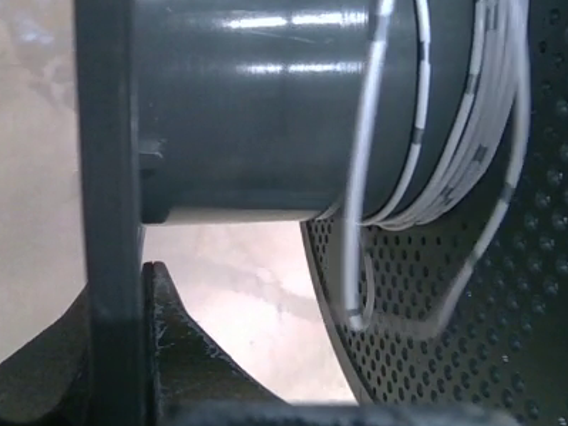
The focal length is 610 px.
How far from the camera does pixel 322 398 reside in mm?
35

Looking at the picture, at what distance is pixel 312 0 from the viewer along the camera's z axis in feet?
0.309

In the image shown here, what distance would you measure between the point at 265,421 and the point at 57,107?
336mm

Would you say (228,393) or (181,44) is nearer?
(228,393)

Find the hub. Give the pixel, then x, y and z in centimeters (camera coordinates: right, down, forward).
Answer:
(239, 37), at (-0.7, -2.7, 9.2)

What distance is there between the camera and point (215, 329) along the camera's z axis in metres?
0.419

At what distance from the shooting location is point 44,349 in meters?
0.087

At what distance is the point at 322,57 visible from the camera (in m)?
0.096

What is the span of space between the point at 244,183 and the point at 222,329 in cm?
33.4

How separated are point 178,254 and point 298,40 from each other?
317 mm

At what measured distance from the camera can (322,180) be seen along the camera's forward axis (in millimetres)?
106

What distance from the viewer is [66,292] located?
1.099 ft

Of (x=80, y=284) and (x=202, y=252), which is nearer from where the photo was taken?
(x=80, y=284)

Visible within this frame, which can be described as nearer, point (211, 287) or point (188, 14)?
point (188, 14)

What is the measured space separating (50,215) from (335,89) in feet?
0.889

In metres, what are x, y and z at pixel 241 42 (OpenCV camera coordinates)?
(-0.007, -0.026, 0.092)

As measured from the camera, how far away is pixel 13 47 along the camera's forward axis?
1.036 ft

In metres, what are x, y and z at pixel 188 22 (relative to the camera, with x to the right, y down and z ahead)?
(-0.014, -0.029, 0.089)
